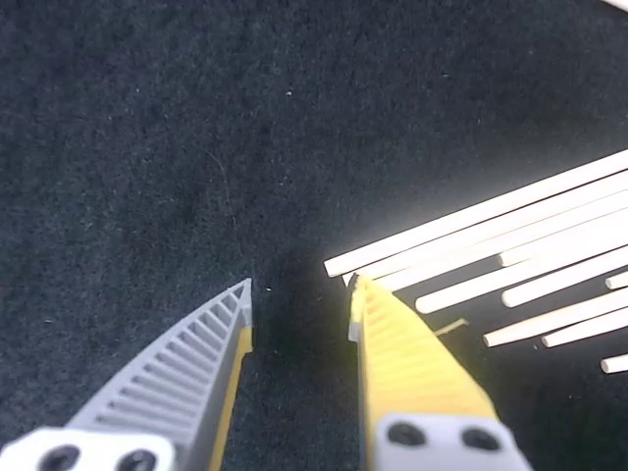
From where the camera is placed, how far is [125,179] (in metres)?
0.138

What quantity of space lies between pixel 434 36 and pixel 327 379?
0.116 metres

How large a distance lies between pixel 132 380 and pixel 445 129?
116mm

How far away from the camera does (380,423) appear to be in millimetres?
84

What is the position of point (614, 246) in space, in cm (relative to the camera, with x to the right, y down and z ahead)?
(10.4, 0.6, 14.9)

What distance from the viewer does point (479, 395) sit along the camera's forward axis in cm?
9.2

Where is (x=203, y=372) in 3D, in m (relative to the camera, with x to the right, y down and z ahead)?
(-0.020, 0.029, 0.092)

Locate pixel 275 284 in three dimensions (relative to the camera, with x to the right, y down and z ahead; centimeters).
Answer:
(-0.9, 1.7, 14.2)

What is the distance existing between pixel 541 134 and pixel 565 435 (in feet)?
0.330

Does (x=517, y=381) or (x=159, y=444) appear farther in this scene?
(x=517, y=381)

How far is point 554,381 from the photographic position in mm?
149

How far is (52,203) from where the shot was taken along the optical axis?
137 millimetres

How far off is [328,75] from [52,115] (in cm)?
8.5

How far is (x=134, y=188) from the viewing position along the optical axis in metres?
0.138

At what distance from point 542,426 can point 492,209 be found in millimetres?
75

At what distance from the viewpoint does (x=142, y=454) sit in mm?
70

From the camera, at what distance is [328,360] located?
144 millimetres

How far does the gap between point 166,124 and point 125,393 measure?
3.28 inches

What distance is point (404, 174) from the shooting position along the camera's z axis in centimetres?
14.4

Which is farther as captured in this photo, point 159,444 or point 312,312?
point 312,312
